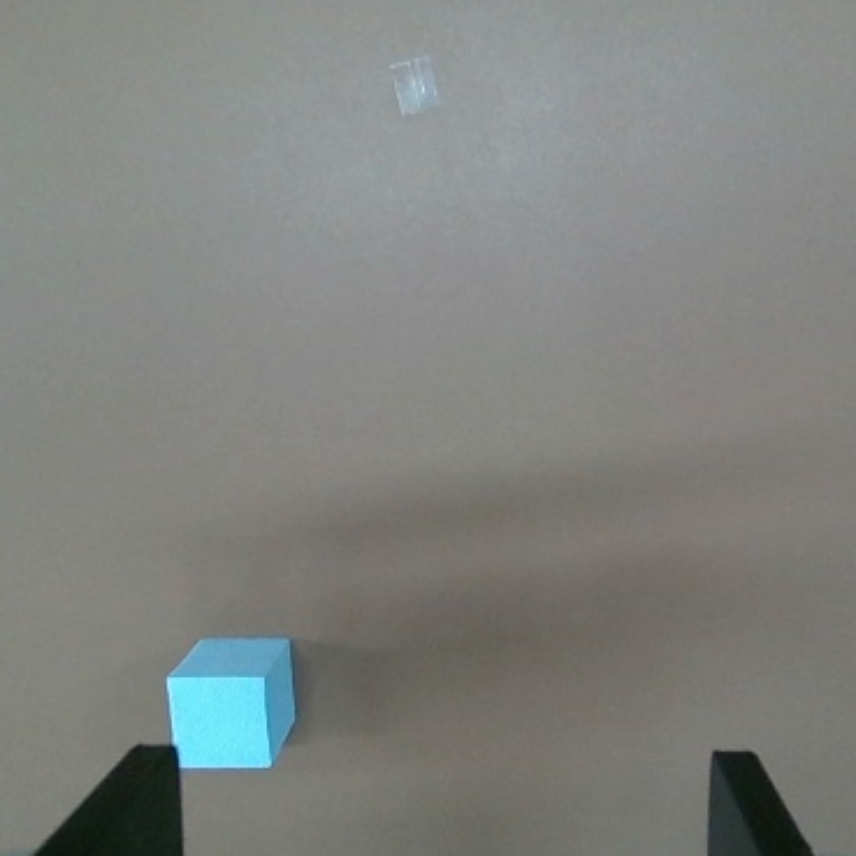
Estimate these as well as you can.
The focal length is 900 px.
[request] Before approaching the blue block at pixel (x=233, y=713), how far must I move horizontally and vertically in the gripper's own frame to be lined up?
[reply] Left by 6.0 in and down by 5.5 in
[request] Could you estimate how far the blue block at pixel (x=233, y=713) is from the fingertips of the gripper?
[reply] Roughly 16.3 in
